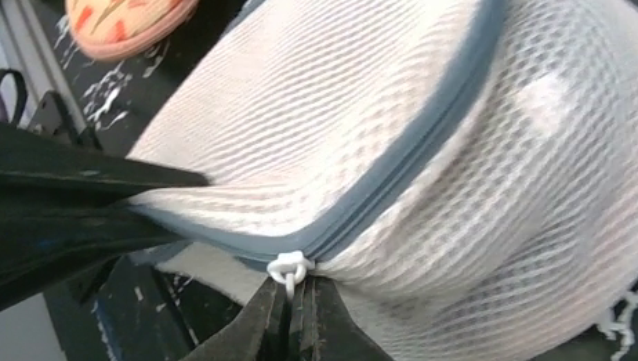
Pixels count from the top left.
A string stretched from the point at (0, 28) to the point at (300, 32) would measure 59.0 cm.
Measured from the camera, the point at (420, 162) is 13.9 cm away.
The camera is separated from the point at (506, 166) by 14.4 cm.
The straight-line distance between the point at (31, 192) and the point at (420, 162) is 9.1 cm.
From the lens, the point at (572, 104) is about 15.0 cm away.
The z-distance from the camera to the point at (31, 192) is 14.0 cm.
